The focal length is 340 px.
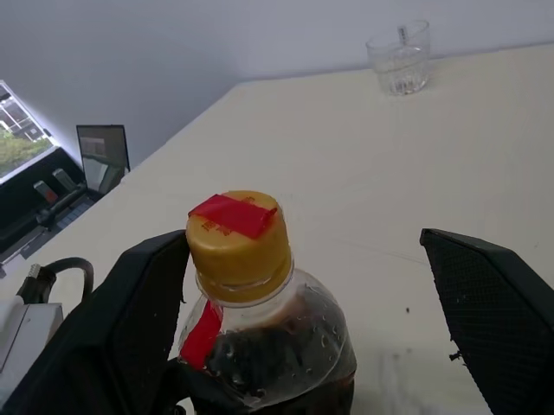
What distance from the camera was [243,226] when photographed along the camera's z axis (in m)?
0.09

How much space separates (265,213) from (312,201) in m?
0.29

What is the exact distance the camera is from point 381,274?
0.897 feet

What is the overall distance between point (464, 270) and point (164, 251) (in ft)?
0.24

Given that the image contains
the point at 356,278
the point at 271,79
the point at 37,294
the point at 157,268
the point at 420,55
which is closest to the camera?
the point at 157,268

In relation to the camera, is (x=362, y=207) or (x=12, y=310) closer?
(x=12, y=310)

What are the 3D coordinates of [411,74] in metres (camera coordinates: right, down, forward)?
(0.185, -0.176, 0.448)

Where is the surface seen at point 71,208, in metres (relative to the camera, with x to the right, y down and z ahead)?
(-0.591, 0.006, 0.997)

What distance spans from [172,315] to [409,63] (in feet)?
1.52

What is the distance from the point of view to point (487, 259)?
7.3 cm

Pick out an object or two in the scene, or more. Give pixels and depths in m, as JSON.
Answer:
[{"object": "yellowish cap", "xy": [238, 236], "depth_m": 0.086}]

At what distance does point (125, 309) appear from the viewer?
6.2 cm

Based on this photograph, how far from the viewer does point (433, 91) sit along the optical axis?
44.7cm

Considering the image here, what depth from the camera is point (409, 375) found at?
0.690ft

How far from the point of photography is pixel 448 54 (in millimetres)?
489

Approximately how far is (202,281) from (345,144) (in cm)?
37.8

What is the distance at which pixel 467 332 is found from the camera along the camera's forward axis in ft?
0.27

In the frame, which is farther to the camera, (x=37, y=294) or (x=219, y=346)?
(x=37, y=294)
